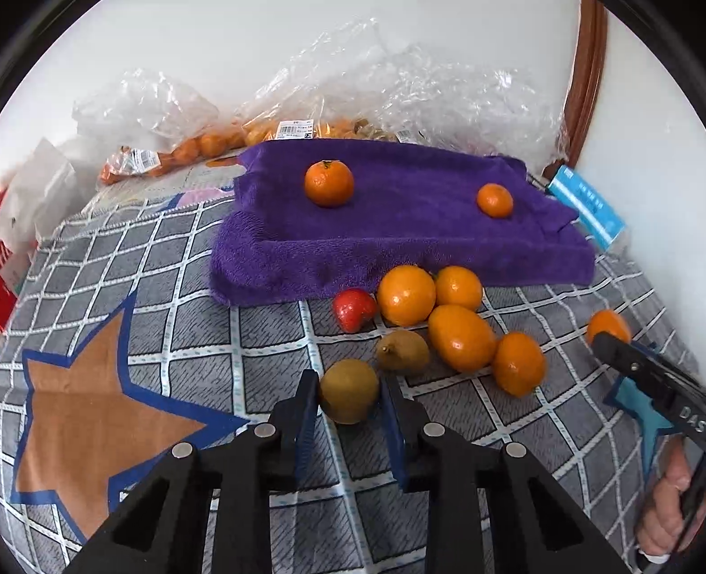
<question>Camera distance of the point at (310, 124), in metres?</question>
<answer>about 0.329m</answer>
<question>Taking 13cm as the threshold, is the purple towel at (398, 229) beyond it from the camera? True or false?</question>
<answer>true</answer>
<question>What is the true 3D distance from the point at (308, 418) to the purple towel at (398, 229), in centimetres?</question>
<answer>about 16.9cm</answer>
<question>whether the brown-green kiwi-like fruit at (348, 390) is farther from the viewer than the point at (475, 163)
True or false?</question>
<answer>false</answer>
